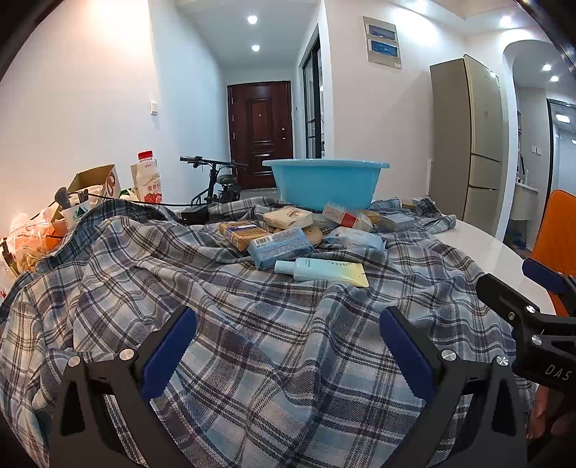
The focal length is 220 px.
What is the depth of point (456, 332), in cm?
15.0
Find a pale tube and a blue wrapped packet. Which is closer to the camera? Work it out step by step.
Pale tube: at (320, 270), depth ≈ 25.1 cm
Blue wrapped packet: at (281, 246), depth ≈ 29.0 cm
Depths: 25.1 < 29.0
Closer: pale tube
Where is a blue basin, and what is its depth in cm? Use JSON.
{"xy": [326, 185], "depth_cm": 40.5}
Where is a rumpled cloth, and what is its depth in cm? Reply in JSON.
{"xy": [251, 360], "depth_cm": 14.6}
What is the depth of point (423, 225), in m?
0.412
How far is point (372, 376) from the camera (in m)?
0.136
